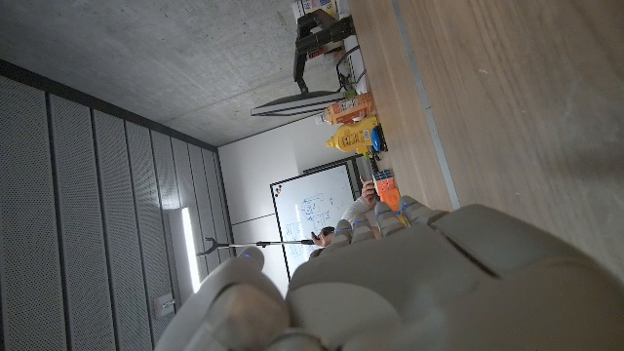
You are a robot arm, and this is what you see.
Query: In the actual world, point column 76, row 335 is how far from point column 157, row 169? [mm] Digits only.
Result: 1011
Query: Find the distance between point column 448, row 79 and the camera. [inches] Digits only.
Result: 8
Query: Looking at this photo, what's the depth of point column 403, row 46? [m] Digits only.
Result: 0.28
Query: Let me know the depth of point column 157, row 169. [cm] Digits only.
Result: 167
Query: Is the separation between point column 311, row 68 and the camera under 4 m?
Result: yes
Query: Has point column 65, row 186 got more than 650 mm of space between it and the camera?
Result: yes
